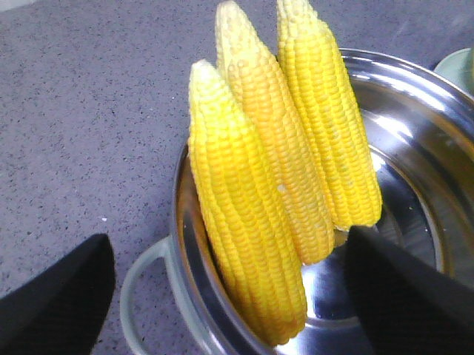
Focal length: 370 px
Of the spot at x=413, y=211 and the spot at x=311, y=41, the spot at x=311, y=41 is higher.
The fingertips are 215 millimeters off the work surface.
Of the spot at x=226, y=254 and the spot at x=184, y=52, the spot at x=226, y=254 is higher.
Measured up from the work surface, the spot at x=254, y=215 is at 143 millimeters.
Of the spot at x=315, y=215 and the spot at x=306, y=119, the spot at x=306, y=119 is higher.
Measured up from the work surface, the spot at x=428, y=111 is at 122 millimeters.
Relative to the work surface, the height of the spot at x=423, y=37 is 0 millimeters.
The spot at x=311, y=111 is 141 millimeters above the work surface.
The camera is 335 millimeters above the work surface.
